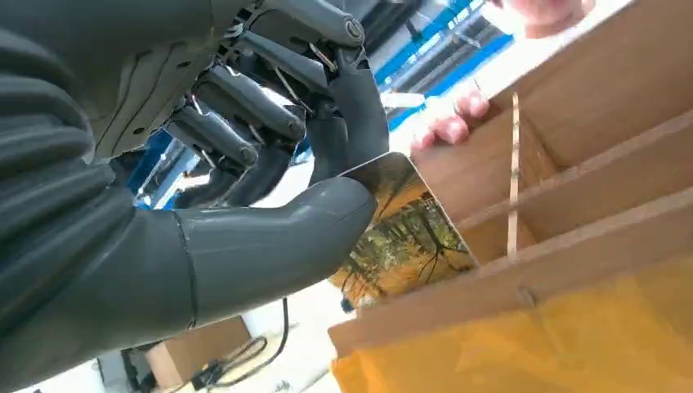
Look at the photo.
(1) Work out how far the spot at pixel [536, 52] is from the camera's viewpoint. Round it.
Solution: approximately 0.67 m
